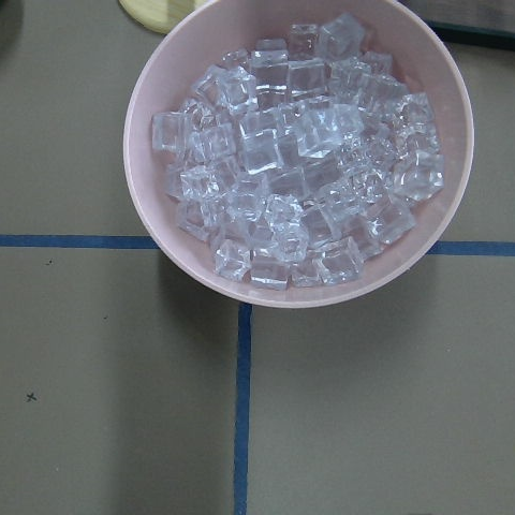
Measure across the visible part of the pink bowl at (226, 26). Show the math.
Actual size: about 20.4 cm
Edge pixels: (123, 153), (471, 153)
Apparent size = 471 - 123 = 348 px
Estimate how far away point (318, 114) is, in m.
0.316
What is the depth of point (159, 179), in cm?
33.8
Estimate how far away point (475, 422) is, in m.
0.350
